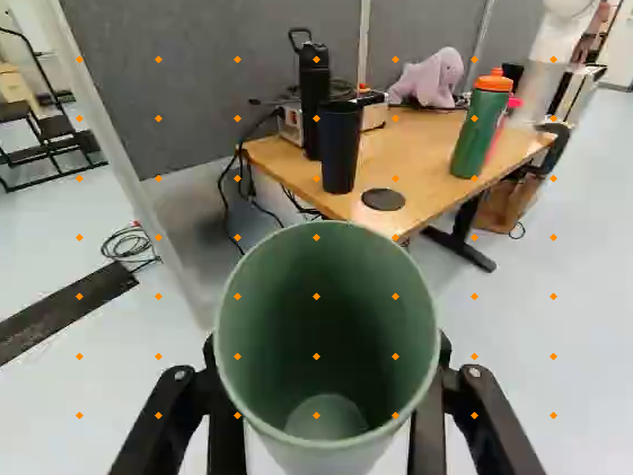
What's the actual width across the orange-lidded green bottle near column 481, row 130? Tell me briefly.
Looks like 6.4cm.
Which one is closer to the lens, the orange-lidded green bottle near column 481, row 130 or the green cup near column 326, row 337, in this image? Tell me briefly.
The green cup is the nearer one.
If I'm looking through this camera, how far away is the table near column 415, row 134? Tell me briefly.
Estimated at 86.3cm.
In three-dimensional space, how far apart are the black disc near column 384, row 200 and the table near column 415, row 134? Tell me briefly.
About 43.8cm.
